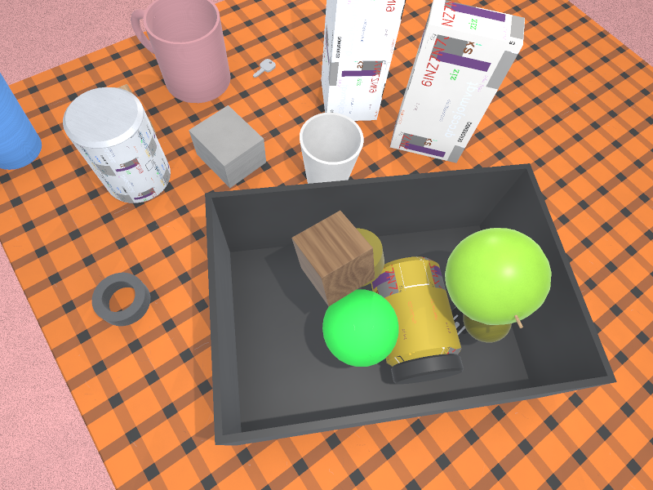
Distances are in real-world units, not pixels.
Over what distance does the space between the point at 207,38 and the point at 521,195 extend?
1.241ft

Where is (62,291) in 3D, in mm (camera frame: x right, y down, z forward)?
(-274, 49, 459)

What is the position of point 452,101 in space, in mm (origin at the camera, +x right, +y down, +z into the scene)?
(134, -152, 470)

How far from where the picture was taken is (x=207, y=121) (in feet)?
1.66

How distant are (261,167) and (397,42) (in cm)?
28.9

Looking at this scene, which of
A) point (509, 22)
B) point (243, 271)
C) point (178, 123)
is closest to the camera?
point (509, 22)

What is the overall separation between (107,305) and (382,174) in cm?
34.1

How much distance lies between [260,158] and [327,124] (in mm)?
94

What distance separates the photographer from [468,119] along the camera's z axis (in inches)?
19.20

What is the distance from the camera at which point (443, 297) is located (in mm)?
412

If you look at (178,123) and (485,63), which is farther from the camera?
(178,123)

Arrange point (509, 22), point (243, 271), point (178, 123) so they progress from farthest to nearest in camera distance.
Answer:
point (178, 123), point (243, 271), point (509, 22)

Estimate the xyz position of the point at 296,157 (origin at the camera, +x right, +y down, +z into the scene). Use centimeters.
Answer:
(-3.7, -10.9, 54.7)

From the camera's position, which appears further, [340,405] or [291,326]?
[291,326]

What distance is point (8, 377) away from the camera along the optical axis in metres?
1.08

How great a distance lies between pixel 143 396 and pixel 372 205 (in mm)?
287

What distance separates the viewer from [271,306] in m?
0.46

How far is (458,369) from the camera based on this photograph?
15.28 inches

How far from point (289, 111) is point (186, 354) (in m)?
0.33

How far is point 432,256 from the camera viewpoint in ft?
1.64

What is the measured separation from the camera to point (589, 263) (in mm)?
511

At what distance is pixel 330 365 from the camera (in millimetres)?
442
